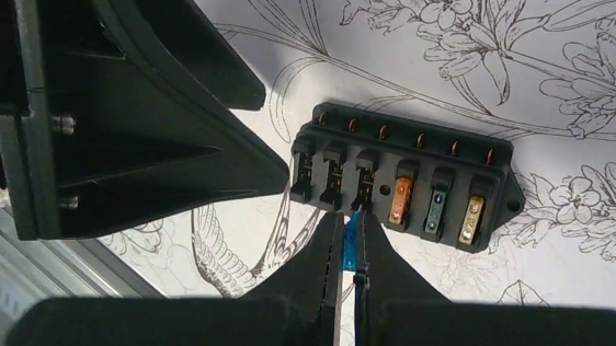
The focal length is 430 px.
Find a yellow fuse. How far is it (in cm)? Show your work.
Pixel: (476, 205)
Endpoints: (466, 243), (478, 196)
Size in the image = sqrt((478 - 466)^2 + (243 - 196)^2) = 49 px
Actual size: about 2.0 cm
Depth = focal length * actual size / size in the image = 430 * 2.0 / 49 = 17.6 cm
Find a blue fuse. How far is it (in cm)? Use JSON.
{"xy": [349, 230], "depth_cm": 12.4}
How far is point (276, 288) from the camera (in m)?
0.08
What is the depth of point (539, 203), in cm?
19.1
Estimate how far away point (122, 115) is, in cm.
12.5
